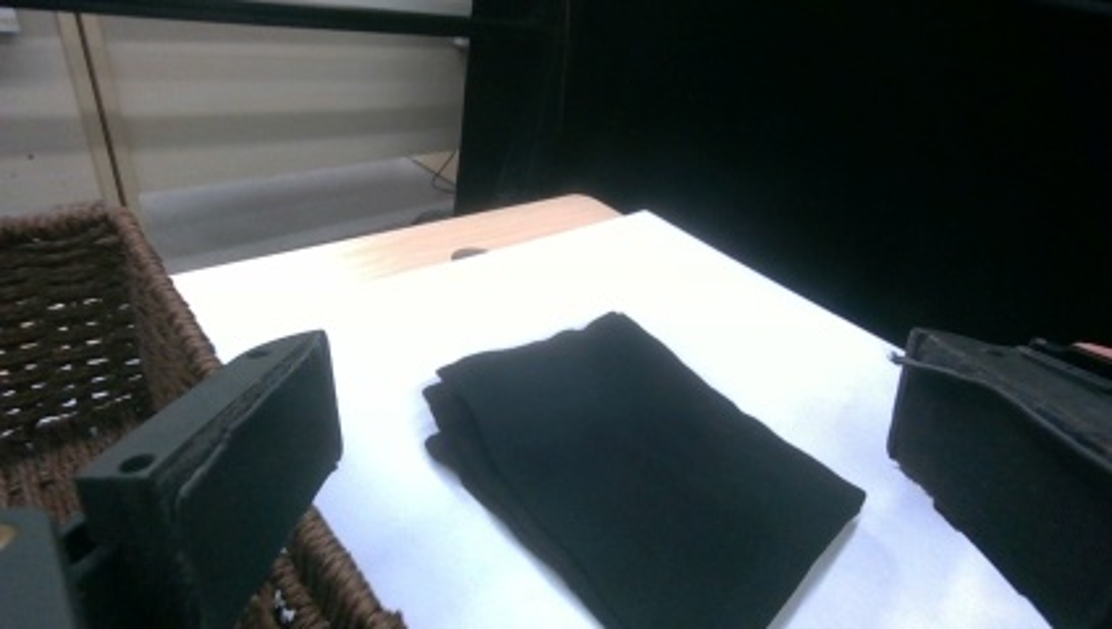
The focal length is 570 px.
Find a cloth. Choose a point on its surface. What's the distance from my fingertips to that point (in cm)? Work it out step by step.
Where the fingertips would meet: at (604, 352), depth ≈ 11.4 cm
Cloth: at (641, 459), depth ≈ 35.1 cm
Forward = object depth − fingertip depth = 35.1 − 11.4 = 23.7 cm
Right of the fingertips ≈ 4.3 cm
Down from the fingertips ≈ 8.2 cm
Distance = √(forward² + right² + down²) = √(23.7² + 4.3² + 8.2²) = 25.4 cm
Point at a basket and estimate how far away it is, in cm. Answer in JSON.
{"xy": [79, 326], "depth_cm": 26.6}
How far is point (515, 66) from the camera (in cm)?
135.3
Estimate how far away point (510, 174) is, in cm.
156.9
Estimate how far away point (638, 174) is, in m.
1.166
